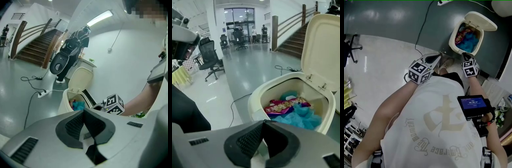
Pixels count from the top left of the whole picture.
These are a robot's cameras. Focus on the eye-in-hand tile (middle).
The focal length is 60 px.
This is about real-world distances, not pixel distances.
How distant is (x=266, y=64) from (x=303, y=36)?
2251 mm

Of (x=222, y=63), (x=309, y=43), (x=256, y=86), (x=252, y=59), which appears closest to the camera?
(x=309, y=43)

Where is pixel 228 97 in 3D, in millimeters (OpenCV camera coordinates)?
(-583, 285, 1287)

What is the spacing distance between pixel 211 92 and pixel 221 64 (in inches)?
48.19

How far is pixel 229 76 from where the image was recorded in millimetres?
1120

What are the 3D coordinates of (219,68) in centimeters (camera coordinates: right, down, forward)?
(-131.1, -56.4, 213.6)

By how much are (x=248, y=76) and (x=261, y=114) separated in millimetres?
929

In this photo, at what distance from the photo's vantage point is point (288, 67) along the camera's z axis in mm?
1191

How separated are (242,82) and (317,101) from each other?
89.9 cm

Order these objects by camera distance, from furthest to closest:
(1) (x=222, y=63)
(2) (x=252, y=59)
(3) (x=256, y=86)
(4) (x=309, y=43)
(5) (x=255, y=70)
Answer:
(1) (x=222, y=63), (2) (x=252, y=59), (5) (x=255, y=70), (3) (x=256, y=86), (4) (x=309, y=43)

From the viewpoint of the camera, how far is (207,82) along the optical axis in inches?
72.08

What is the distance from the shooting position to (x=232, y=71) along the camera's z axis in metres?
1.26

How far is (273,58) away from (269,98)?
1.62m

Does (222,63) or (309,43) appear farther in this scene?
(222,63)

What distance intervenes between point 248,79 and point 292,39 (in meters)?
2.73

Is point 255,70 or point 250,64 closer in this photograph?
point 255,70

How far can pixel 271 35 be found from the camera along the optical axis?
6.853 ft

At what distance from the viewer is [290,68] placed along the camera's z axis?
116.3 cm

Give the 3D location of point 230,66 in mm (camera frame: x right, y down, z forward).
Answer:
(-643, -436, 1513)

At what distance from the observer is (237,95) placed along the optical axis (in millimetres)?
749

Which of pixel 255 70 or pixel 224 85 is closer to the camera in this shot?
pixel 255 70

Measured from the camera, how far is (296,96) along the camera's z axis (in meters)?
0.27

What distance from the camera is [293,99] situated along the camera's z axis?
253 millimetres
